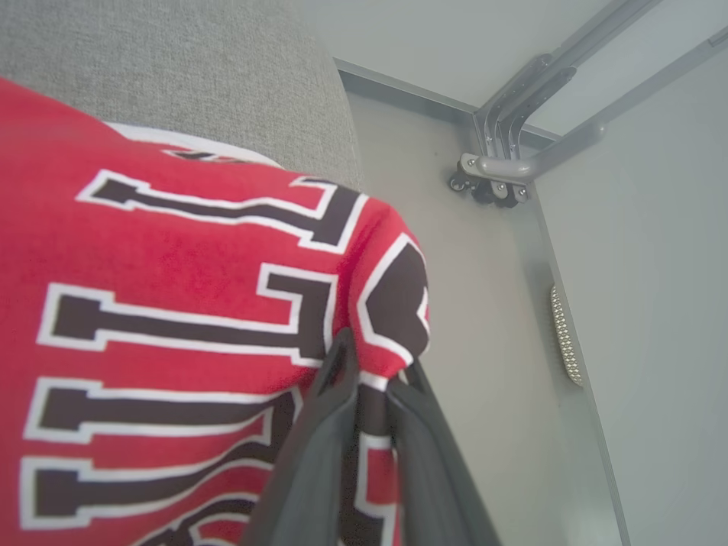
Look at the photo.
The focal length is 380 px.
(1) For this image, determine the depth of the floor at pixel 488,319. I need it in cm.
Solution: 76.5 cm
(2) How much more distant than pixel 334,91 is pixel 539,481 (cm)?
Solution: 45.0 cm
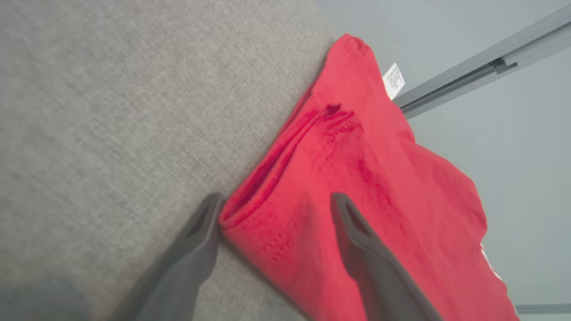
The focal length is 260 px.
(3) For this image, determine the depth of pixel 457,1. I need it in cm.
Solution: 47.3 cm
(4) How much more distant than pixel 176,77 is pixel 555,81 (cm)?
Solution: 40.4 cm
